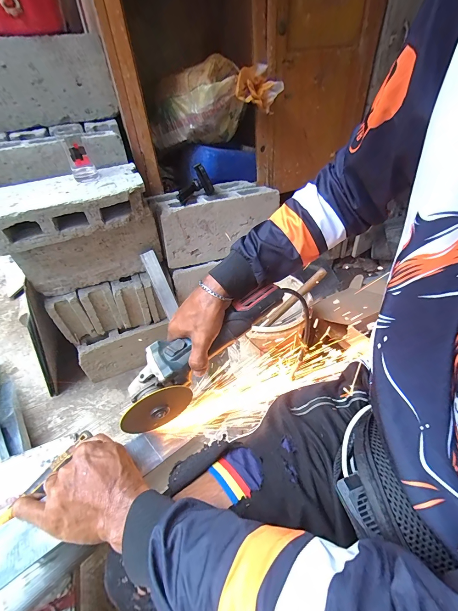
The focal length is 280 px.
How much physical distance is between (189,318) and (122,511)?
22.0 cm

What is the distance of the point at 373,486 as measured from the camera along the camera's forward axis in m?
0.238

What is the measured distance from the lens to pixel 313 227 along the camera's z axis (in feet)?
1.193

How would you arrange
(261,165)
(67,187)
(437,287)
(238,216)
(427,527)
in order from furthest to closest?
(261,165)
(238,216)
(67,187)
(427,527)
(437,287)

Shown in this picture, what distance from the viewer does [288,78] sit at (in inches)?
38.71

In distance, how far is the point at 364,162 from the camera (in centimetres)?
30.0

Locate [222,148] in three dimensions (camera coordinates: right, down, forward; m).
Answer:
(-0.027, -0.575, 1.014)

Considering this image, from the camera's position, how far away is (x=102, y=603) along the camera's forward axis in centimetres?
62.2

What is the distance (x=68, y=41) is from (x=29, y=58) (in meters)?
0.112

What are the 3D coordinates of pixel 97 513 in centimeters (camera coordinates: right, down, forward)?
(-13.8, 21.7, 28.2)

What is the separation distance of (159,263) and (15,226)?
1.243 feet

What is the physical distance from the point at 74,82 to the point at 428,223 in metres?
1.025

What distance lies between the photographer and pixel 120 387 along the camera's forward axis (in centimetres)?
102.3

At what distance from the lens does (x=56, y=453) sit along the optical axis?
0.572m

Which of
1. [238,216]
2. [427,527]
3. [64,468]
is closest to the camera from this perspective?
[427,527]

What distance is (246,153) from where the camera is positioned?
1066 millimetres

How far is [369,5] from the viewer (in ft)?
3.088

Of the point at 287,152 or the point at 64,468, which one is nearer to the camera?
the point at 64,468

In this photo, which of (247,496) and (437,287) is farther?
(247,496)

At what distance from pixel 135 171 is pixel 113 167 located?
7.6cm

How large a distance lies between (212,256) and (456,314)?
800mm

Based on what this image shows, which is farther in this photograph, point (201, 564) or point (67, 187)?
point (67, 187)

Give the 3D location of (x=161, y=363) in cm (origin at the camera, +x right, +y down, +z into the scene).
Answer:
(-9.4, 8.0, 38.0)
